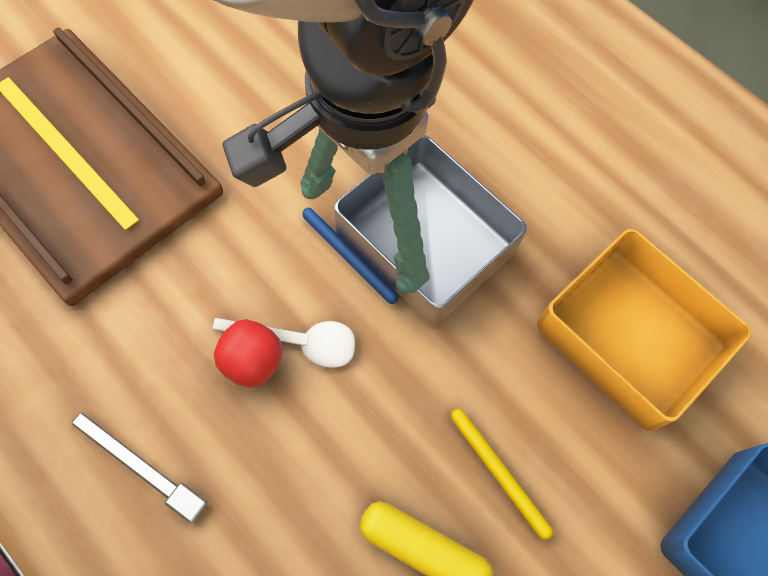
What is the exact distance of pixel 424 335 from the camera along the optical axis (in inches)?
25.29

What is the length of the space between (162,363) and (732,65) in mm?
1573

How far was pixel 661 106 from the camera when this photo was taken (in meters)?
0.749

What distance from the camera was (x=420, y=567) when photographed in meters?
0.547

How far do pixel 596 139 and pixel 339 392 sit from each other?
1.241 ft

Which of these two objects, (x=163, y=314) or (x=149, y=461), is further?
(x=163, y=314)

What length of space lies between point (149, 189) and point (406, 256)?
0.998 ft

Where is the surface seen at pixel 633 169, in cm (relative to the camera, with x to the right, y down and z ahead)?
(25.7, -12.2, 71.8)

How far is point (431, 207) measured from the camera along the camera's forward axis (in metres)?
0.689

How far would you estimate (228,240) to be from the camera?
67.1cm

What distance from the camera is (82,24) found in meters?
0.762

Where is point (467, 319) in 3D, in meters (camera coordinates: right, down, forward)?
(0.078, 0.029, 0.650)

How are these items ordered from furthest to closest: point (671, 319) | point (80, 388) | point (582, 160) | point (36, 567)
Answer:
point (582, 160)
point (671, 319)
point (80, 388)
point (36, 567)

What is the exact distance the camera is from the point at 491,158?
71.7cm

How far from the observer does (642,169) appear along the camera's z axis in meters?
0.719

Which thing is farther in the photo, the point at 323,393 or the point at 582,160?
the point at 582,160

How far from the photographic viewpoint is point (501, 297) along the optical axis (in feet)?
2.164

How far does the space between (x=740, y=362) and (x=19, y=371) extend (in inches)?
25.70

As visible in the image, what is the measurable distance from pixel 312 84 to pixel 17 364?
41.7 centimetres

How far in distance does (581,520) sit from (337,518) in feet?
0.673

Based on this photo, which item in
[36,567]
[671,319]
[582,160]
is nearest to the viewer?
[36,567]

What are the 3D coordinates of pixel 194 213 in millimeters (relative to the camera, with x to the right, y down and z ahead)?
(-183, -72, 673)
